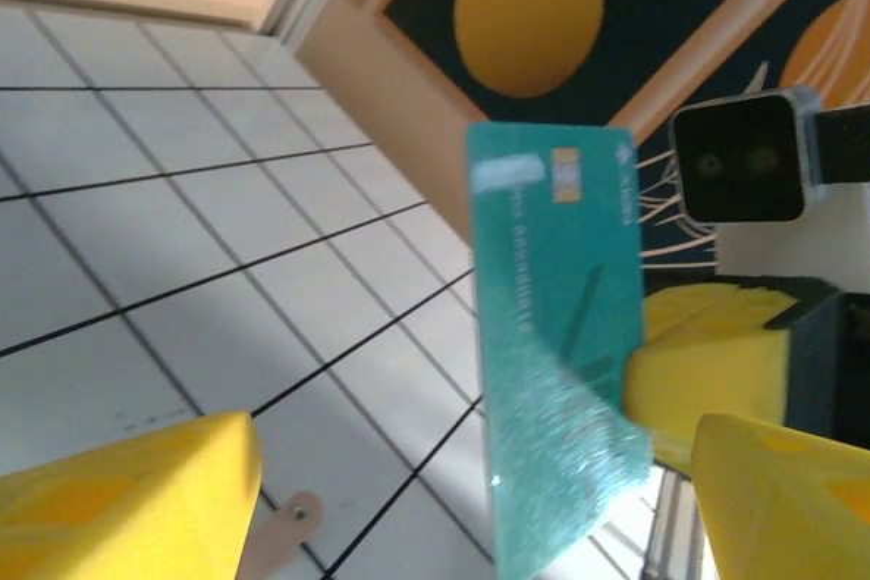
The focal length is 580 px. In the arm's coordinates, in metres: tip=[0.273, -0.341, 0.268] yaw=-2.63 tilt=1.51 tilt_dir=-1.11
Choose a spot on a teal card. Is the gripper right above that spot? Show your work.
Teal card: at (553, 187)
Where the gripper would land: below the picture
Gap right in the picture ≈ -0.004 m
Gap up in the picture ≈ 0.039 m
Picture right, in the arm's axes = (cos(yaw), sin(yaw)) = (cos(-2.63), sin(-2.63)) = (-0.872, -0.490)
Picture up, in the arm's axes = (-sin(yaw), cos(yaw)) = (0.490, -0.872)
Move = gap right * picture right + gap up * picture up = -0.004 * (-0.872, -0.490) + 0.039 * (0.490, -0.872) = (0.023, -0.032) m
New position = tip + move = (0.273, -0.341) + (0.023, -0.032) = (0.296, -0.373) m
Length of the move = sqrt(0.023^2 + (-0.032)^2) = 0.039 m
Lined up (within 0.02 m)? 0.039 >= 0.02, so no
